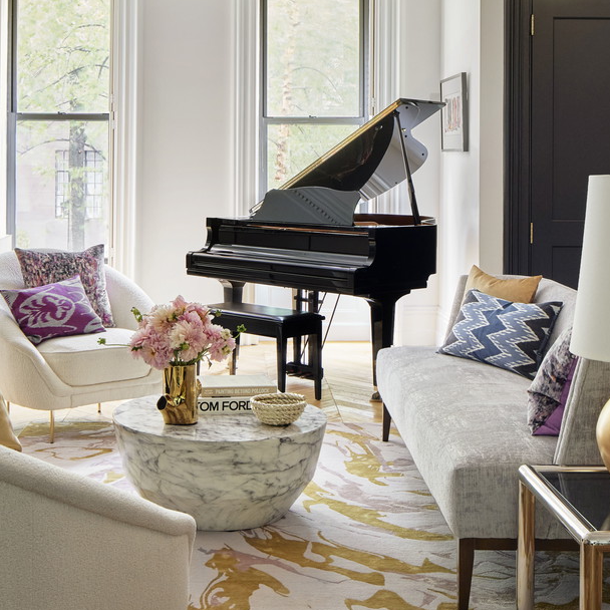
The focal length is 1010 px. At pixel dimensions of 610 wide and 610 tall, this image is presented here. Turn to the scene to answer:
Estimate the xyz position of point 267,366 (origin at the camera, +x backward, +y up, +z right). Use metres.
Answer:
(-6.53, -0.40, -0.25)

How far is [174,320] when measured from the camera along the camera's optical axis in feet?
11.2

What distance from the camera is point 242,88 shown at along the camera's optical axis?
725 cm

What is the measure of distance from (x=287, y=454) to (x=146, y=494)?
0.51 m

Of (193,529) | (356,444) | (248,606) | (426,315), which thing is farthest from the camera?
(426,315)

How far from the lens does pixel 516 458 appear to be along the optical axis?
2.90 m

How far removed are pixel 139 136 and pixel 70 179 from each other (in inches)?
25.7

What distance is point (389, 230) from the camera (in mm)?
5266

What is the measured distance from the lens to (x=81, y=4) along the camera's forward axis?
727 centimetres

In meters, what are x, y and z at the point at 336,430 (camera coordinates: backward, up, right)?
(-4.94, -0.61, 0.15)

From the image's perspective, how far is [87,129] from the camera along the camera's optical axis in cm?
735

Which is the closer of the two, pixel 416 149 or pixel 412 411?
pixel 412 411

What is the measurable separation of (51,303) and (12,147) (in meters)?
2.95

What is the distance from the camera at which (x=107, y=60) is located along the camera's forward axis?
7309mm

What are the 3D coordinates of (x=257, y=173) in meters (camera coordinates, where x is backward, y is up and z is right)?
(-7.42, 0.97, -0.35)

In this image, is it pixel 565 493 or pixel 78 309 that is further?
pixel 78 309

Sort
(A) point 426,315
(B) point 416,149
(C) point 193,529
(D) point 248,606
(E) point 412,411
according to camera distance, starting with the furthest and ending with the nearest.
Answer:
(A) point 426,315 > (B) point 416,149 > (E) point 412,411 > (D) point 248,606 > (C) point 193,529

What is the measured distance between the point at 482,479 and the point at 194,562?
38.4 inches

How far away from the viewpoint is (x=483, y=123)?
246 inches

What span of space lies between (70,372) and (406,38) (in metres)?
3.97

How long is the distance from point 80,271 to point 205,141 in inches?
91.8

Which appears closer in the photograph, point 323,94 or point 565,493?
point 565,493

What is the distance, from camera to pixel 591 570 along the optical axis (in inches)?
86.6
